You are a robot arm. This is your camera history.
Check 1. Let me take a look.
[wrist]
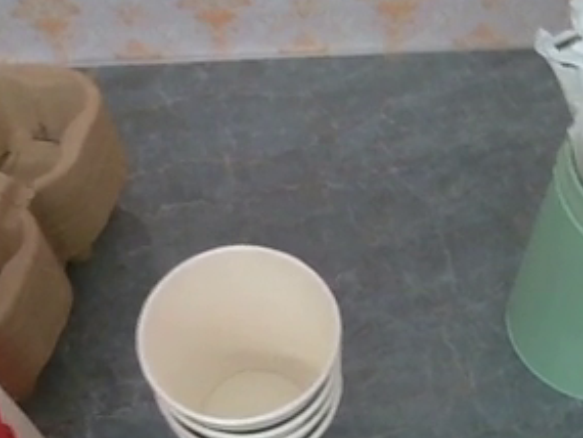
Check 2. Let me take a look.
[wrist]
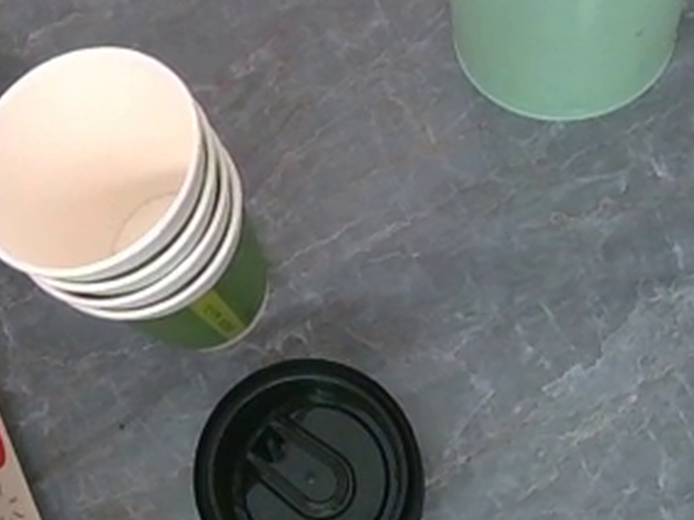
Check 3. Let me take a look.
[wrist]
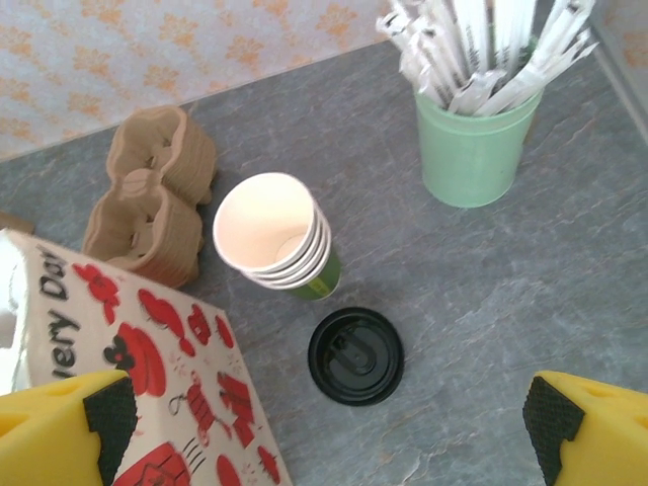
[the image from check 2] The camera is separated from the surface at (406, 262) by 46 cm.
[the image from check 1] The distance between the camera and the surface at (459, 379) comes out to 50 cm.
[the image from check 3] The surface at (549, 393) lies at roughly 8 cm from the camera.
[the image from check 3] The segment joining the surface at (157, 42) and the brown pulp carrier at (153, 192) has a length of 27 cm.
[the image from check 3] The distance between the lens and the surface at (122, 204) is 46 cm.
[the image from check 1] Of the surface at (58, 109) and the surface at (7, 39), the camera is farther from the surface at (7, 39).
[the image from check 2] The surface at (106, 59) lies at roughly 34 cm from the camera.
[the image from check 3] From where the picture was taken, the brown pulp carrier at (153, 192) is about 44 cm away.
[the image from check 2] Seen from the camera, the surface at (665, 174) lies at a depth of 46 cm.
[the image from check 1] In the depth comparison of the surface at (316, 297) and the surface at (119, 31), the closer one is the surface at (316, 297).
